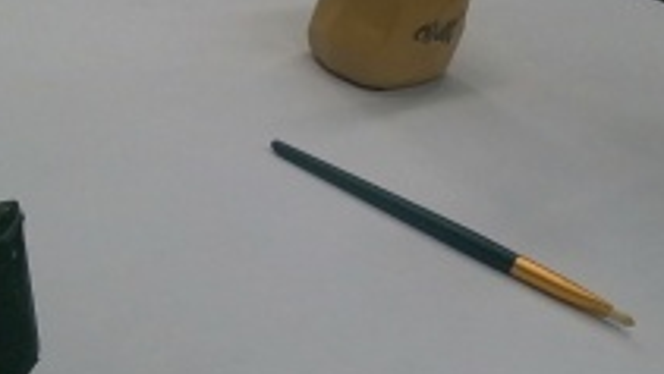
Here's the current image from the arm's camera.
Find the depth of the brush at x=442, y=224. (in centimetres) 26 centimetres
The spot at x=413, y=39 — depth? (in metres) 0.35 metres
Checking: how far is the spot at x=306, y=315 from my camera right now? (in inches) 8 inches
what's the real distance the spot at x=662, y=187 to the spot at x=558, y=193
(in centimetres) 6 centimetres
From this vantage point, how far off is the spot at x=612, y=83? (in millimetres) 439 millimetres
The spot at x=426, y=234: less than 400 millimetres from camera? yep
